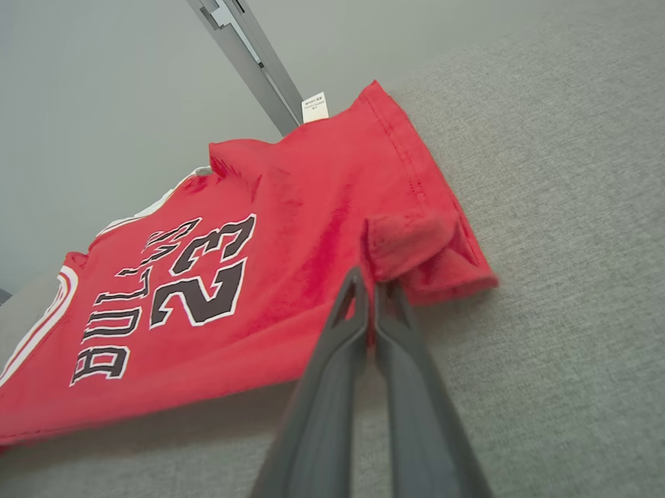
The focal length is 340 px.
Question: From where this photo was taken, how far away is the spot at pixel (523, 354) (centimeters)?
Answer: 12.0 centimeters

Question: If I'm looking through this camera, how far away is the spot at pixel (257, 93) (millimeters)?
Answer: 646 millimeters

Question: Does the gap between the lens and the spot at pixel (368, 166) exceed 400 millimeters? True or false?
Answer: false

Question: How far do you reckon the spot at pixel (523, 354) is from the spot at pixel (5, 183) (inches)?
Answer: 40.6 inches

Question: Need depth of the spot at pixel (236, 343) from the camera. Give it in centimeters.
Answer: 16.4 centimeters

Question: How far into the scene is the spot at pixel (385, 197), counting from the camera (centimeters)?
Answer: 18.6 centimeters

